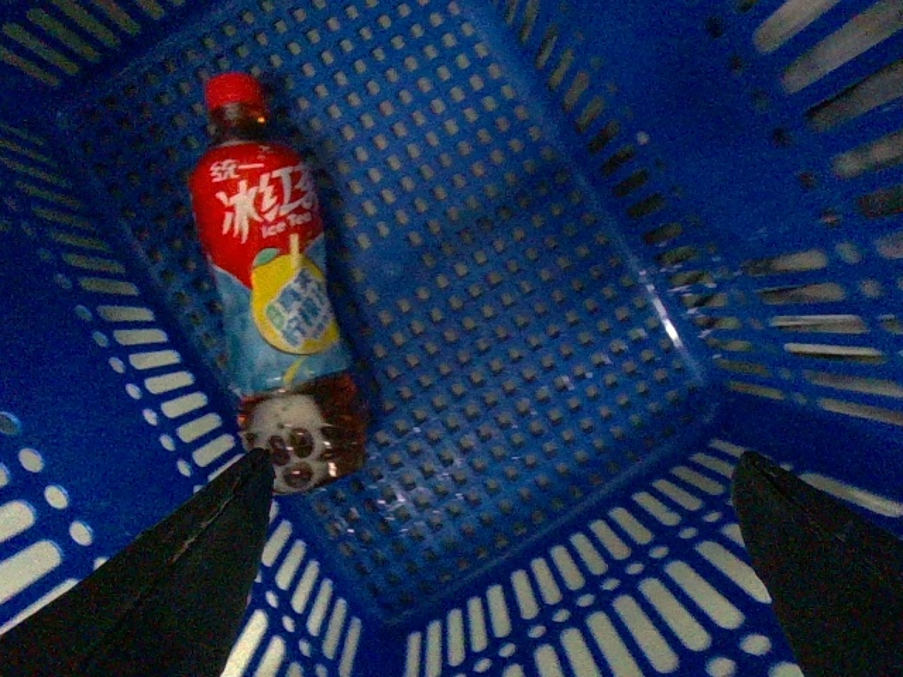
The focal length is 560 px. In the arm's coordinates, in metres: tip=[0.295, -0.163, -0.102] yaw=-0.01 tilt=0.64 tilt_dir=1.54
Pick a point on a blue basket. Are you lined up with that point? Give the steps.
Blue basket: pixel (790, 212)
Where the gripper would land if it went straight down: (457, 426)
Error right in the image ≈ 0.126 m
Error up in the image ≈ 0.090 m
Image right, in the arm's axes = (cos(yaw), sin(yaw)) = (cos(-0.01), sin(-0.01)) = (1.000, -0.010)
Image up, in the arm's axes = (-sin(yaw), cos(yaw)) = (0.010, 1.000)
Move = error right · image right + error up · image up = 0.126 · (1.000, -0.010) + 0.090 · (0.010, 1.000) = (0.127, 0.089) m
Goal = tip + move = (0.295, -0.163) + (0.127, 0.089) = (0.422, -0.074) m
Length of the move = √(0.127² + 0.089²) = 0.155 m
Lined up (within 0.02 m)? 0.155 ≥ 0.02, so no
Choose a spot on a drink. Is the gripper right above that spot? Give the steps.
Drink: pixel (275, 296)
Where the gripper would land if it went straight down: (457, 426)
Error right in the image ≈ -0.093 m
Error up in the image ≈ 0.065 m
Image right, in the arm's axes = (cos(yaw), sin(yaw)) = (cos(-0.01), sin(-0.01)) = (1.000, -0.010)
Image up, in the arm's axes = (-sin(yaw), cos(yaw)) = (0.010, 1.000)
Move = error right · image right + error up · image up = -0.093 · (1.000, -0.010) + 0.065 · (0.010, 1.000) = (-0.092, 0.066) m
Goal = tip + move = (0.295, -0.163) + (-0.092, 0.066) = (0.203, -0.097) m
Length of the move = √((-0.092)² + 0.066²) = 0.113 m
Lined up (within 0.02 m)? 0.113 ≥ 0.02, so no
